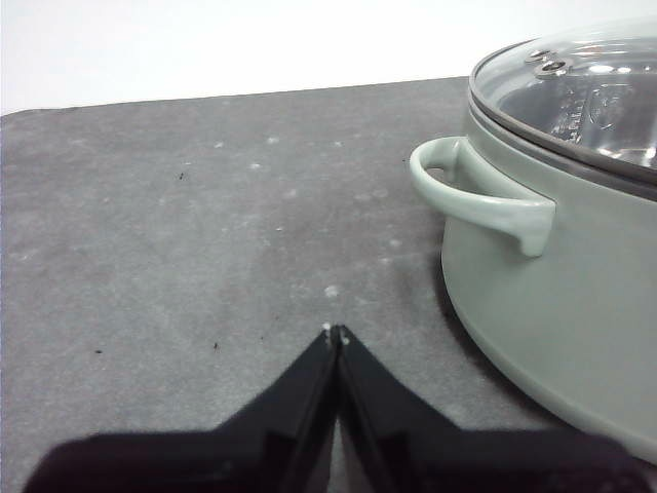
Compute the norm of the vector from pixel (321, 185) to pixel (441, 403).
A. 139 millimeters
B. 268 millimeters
B. 268 millimeters
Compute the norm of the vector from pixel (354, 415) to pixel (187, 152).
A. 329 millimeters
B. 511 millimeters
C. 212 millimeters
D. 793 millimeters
B. 511 millimeters
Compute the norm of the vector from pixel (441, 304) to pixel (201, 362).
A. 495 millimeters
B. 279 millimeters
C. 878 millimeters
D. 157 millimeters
D. 157 millimeters
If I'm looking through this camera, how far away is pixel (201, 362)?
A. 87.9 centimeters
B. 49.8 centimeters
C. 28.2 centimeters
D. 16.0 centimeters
C. 28.2 centimeters
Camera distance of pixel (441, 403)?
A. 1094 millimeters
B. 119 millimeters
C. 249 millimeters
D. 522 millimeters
C. 249 millimeters
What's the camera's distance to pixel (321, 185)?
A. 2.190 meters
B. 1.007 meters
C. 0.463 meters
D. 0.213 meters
C. 0.463 meters
